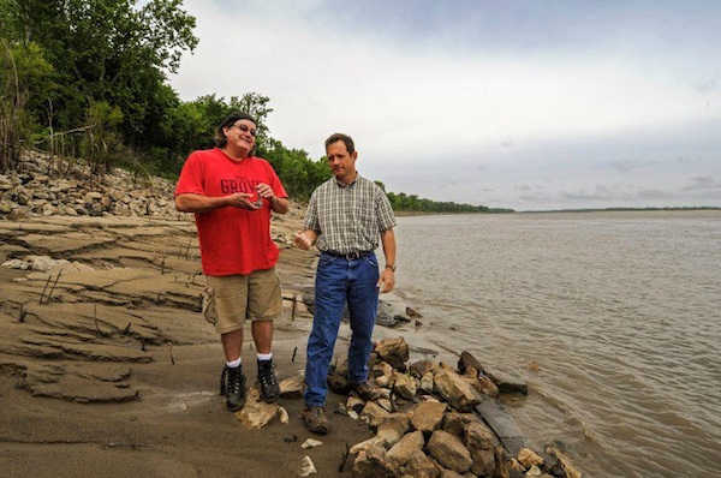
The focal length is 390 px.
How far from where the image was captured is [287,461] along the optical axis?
9.18ft

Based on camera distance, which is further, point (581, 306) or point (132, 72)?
point (132, 72)

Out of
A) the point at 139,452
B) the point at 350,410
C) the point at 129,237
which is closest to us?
the point at 139,452

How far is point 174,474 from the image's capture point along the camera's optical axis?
7.87 feet

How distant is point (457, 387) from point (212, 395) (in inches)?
97.0

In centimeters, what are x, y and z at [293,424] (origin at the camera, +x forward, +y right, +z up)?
(328, -56, -157)

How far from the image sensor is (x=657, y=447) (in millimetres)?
4129

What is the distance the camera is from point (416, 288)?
12648 mm

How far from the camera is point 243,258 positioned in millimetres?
3223

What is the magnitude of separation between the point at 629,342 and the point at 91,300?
8.91m

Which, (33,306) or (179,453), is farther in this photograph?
(33,306)

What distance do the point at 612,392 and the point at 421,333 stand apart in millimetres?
3260

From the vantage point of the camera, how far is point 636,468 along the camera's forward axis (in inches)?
149

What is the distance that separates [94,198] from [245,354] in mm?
11000

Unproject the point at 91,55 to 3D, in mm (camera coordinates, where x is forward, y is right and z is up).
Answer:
(26656, -18432, 12577)

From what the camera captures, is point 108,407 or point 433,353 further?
point 433,353

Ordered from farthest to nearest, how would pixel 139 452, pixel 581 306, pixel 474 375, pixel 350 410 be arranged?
1. pixel 581 306
2. pixel 474 375
3. pixel 350 410
4. pixel 139 452

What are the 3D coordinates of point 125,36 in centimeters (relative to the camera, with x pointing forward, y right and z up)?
(2681, -1622, 1398)

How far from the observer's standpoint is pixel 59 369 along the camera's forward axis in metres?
3.26

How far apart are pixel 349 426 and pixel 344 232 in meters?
1.73

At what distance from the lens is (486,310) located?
9.73 metres

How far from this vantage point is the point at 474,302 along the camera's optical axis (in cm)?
1067

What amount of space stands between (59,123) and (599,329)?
106 feet
